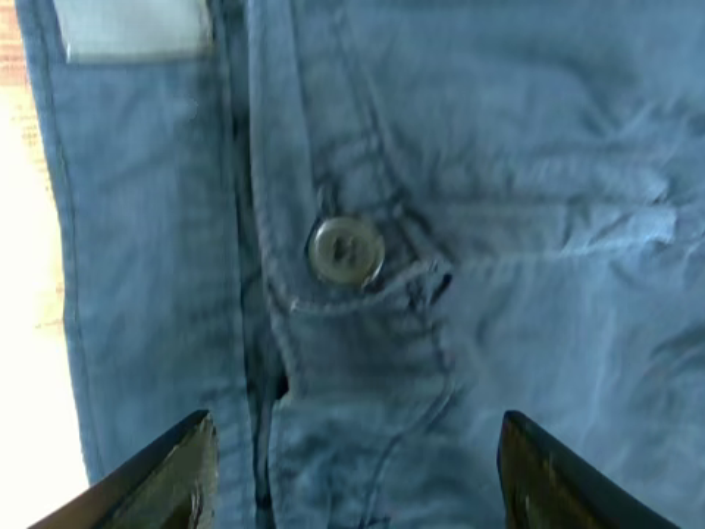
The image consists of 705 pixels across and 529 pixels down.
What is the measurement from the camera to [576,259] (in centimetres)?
15.9

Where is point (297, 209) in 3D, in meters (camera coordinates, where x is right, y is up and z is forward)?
(-0.014, 0.014, 0.121)

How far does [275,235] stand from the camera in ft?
0.393

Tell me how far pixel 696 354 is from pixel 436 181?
0.516 ft

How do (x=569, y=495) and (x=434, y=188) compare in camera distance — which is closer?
(x=569, y=495)

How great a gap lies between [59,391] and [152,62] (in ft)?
0.258

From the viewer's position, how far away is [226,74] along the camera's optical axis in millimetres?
110

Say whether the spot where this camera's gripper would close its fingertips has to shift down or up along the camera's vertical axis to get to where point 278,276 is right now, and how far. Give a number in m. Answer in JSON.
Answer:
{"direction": "up", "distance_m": 0.031}

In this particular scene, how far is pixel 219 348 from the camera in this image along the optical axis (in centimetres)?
12.0

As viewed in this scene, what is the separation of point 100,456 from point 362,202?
0.295 ft

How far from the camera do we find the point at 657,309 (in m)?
0.190

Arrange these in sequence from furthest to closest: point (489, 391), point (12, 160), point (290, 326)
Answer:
point (489, 391)
point (290, 326)
point (12, 160)

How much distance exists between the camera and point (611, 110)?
154 mm

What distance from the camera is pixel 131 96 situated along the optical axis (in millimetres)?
104

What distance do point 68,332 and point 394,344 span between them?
0.083 metres

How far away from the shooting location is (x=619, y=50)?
0.151 meters

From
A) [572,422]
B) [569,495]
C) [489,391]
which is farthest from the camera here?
[572,422]

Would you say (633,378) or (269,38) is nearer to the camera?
(269,38)

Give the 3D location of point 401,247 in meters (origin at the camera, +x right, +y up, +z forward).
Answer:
(0.014, 0.005, 0.133)

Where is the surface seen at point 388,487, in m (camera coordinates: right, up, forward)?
(0.011, -0.070, 0.150)

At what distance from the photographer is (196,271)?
11.6 centimetres

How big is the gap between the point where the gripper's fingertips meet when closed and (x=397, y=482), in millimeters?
67

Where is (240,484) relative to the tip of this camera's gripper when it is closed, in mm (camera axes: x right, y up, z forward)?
(-31, -25, 32)

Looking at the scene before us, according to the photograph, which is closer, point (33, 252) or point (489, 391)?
point (33, 252)

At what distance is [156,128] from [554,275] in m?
0.125

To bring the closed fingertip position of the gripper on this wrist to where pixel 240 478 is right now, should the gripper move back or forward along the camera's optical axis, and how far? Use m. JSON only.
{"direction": "forward", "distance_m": 0.032}
